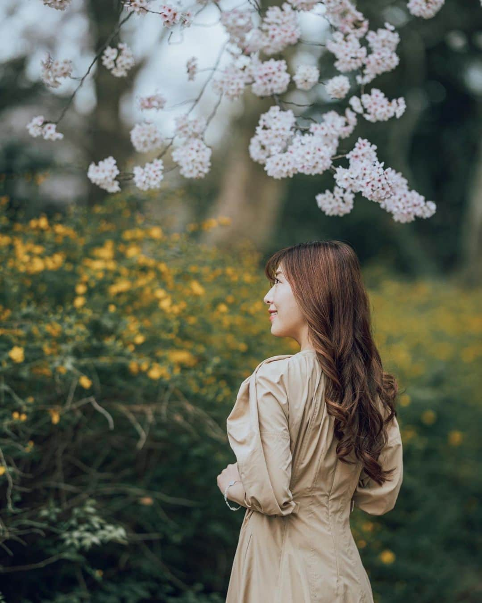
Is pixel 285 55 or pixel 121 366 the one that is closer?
pixel 121 366

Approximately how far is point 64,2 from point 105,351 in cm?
153

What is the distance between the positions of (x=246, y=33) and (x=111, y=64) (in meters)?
0.58

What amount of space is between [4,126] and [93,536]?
3789mm

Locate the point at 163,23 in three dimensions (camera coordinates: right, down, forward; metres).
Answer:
(-0.26, -0.93, 2.28)

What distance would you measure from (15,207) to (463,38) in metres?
9.39

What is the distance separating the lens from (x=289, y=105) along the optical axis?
802 cm

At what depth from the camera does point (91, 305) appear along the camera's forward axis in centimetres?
327

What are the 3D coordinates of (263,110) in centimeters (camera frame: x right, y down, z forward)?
(25, -214, 761)

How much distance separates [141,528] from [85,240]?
1517 mm

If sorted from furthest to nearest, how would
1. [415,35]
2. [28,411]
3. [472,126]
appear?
[472,126] > [415,35] > [28,411]

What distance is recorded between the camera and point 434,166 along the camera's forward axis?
1273 cm

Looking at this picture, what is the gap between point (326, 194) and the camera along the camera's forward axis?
252 centimetres

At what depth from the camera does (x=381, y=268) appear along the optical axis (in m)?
9.95

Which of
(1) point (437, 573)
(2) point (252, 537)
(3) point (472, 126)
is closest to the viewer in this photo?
(2) point (252, 537)

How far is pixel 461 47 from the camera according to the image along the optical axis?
37.1 ft

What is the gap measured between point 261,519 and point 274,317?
23.2 inches

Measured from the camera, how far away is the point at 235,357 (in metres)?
3.52

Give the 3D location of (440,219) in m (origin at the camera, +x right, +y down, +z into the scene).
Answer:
(3.81, -1.57, 12.95)

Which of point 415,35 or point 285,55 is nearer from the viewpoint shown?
point 285,55

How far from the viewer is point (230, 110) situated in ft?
43.8

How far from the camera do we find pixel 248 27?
9.07 feet

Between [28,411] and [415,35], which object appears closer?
[28,411]
